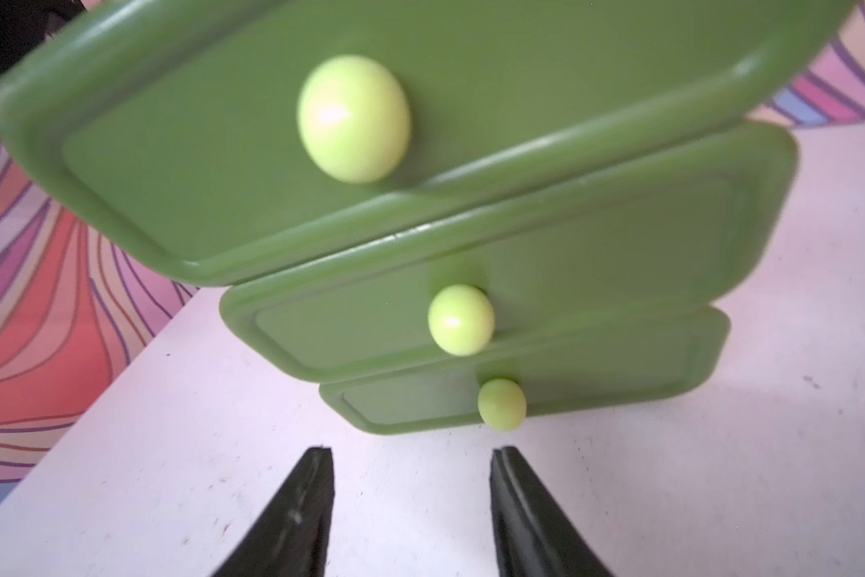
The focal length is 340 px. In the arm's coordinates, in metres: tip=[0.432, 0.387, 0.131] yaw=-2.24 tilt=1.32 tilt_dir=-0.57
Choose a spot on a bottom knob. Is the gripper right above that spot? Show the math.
Bottom knob: at (501, 403)
Spot straight below the gripper: (504, 558)
Error right in the picture ≈ 0.017 m
Error up in the picture ≈ 0.046 m
Picture right, in the arm's axes = (cos(yaw), sin(yaw)) = (cos(-2.24), sin(-2.24)) = (-0.620, -0.784)
Picture up, in the arm's axes = (-sin(yaw), cos(yaw)) = (0.784, -0.620)
Move = error right × picture right + error up × picture up = 0.017 × (-0.620, -0.784) + 0.046 × (0.784, -0.620) = (0.026, -0.042) m
Target = tip + move = (0.432, 0.387) + (0.026, -0.042) = (0.458, 0.345) m
Length of the move = √(0.026² + (-0.042)²) = 0.049 m
Lined up (within 0.02 m)? 0.049 ≥ 0.02, so no
